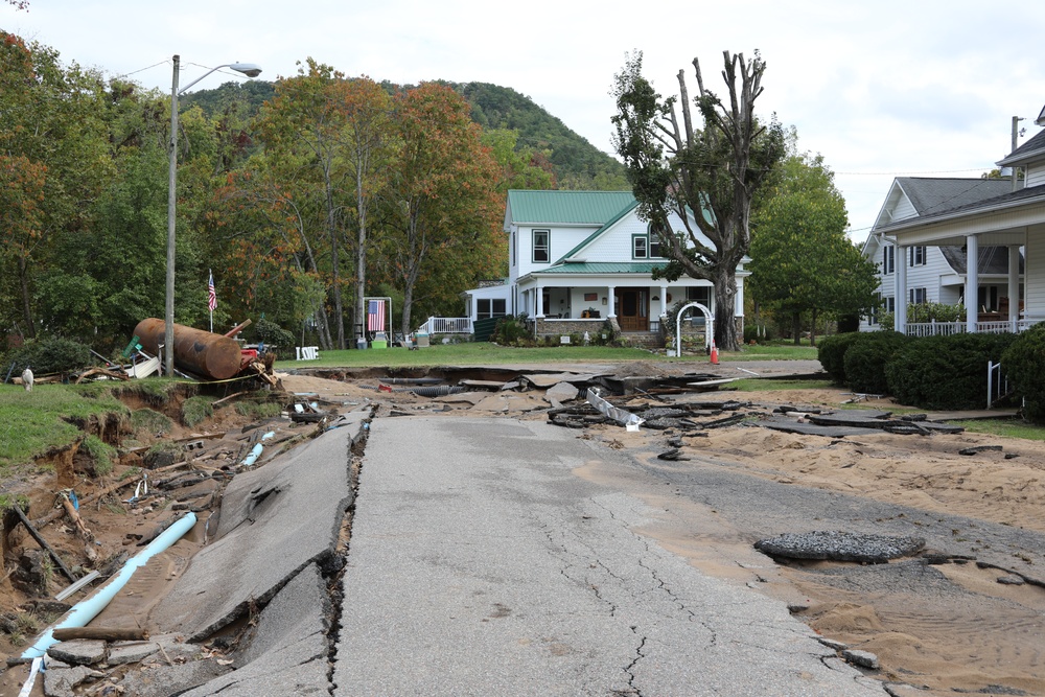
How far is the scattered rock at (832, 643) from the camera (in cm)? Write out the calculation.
Edge pixels: (814, 638), (847, 649)
Real span ~ 20.0 cm
Span in pixels = sqrt((847 - 814)**2 + (649 - 638)**2) = 35 px
Focal length ~ 890 px
Distance = focal length * real span / span in pixels = 890 * 20.0 / 35 = 508.6 cm
